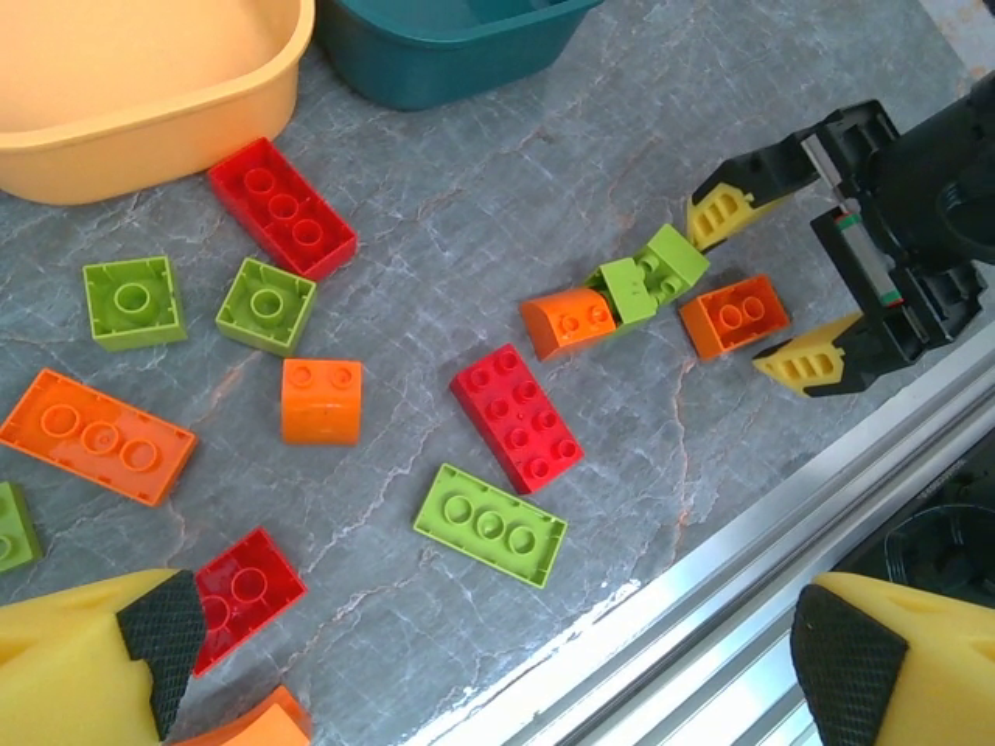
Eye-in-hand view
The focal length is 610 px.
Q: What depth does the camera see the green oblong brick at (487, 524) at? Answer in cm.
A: 27.4 cm
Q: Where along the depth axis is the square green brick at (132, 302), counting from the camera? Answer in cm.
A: 25.1 cm
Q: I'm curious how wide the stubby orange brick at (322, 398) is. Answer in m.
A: 0.031 m
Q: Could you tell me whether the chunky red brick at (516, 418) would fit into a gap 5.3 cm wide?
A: yes
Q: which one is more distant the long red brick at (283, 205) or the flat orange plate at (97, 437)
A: the long red brick
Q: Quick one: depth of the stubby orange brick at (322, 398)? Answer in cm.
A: 24.9 cm
